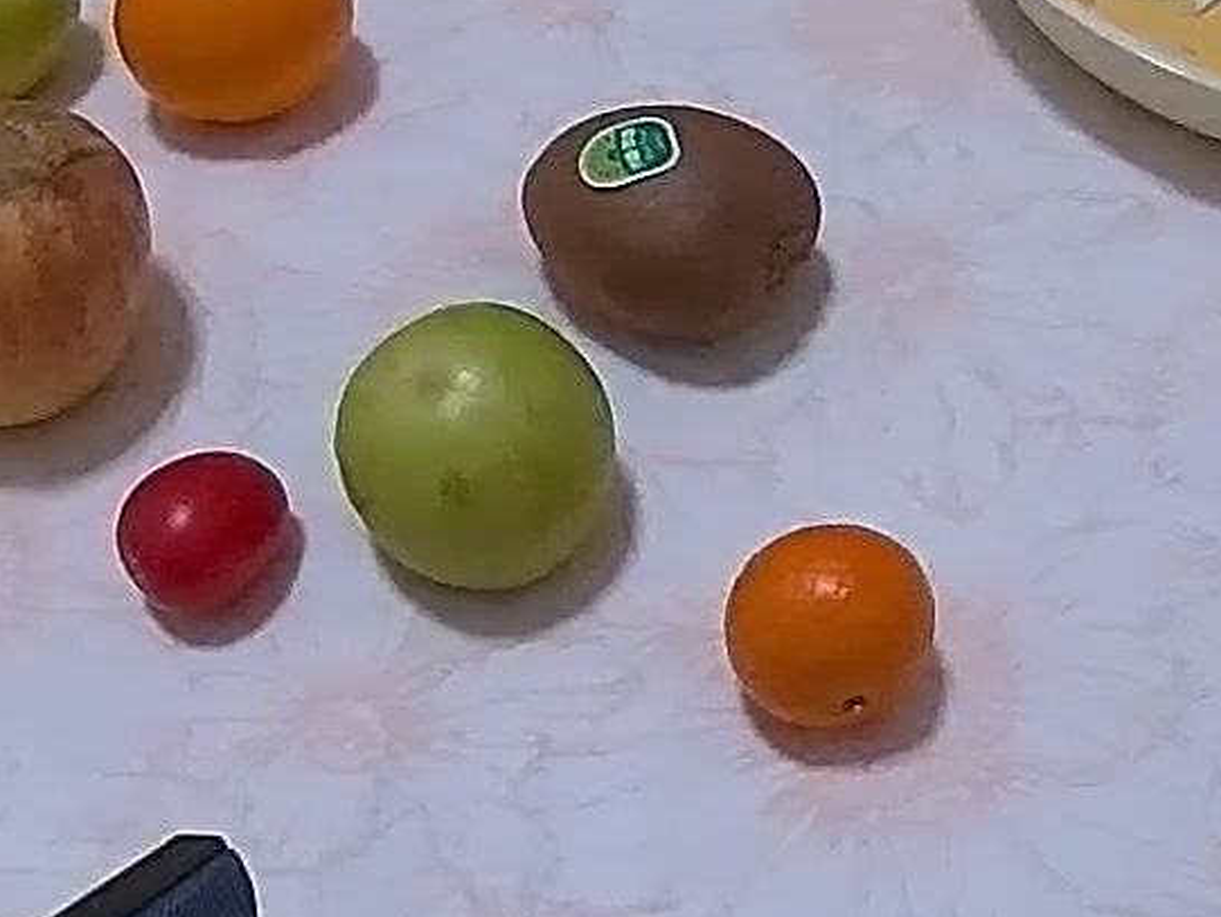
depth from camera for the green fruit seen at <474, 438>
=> 29.4 centimetres.
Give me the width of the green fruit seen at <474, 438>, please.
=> 5.0 centimetres.
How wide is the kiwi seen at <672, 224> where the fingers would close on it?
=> 6.0 centimetres.
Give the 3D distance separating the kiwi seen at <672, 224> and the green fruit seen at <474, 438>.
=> 6.8 centimetres.
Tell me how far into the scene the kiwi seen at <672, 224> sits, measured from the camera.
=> 33.5 centimetres.
